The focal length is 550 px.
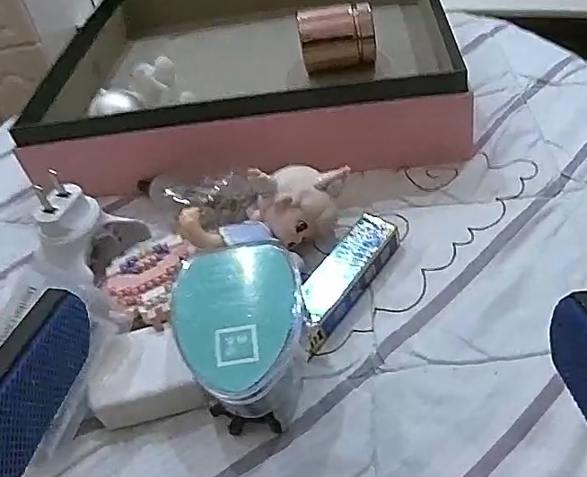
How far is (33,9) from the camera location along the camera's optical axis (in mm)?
1097

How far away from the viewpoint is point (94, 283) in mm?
264

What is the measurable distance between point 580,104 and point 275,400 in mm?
258

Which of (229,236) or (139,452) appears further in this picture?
(229,236)

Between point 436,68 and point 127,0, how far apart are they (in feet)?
0.968

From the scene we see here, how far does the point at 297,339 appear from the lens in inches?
7.99

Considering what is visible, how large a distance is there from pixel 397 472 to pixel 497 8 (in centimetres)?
104.2

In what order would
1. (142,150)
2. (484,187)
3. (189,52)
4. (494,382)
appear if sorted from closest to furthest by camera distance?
(494,382) → (484,187) → (142,150) → (189,52)

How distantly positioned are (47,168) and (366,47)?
0.738ft

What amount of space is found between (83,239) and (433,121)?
19.2cm

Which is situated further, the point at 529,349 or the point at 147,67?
the point at 147,67

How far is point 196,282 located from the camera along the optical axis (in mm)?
221

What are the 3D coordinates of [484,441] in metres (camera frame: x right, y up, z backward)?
(0.072, -0.082, -0.197)

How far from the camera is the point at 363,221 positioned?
0.269 meters

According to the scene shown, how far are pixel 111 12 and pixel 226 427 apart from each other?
1.255 feet

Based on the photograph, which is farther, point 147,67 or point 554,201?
point 147,67

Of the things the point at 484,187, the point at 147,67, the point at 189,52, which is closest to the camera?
the point at 484,187

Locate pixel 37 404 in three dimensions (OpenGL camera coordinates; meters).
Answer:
(-0.045, -0.031, -0.089)

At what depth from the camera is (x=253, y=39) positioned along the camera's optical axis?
43.7 cm

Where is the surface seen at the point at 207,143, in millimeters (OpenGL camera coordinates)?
(-48, 52, -302)

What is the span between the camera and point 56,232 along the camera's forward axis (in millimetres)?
261

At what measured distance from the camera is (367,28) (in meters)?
0.346

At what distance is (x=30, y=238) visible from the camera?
32.4 cm
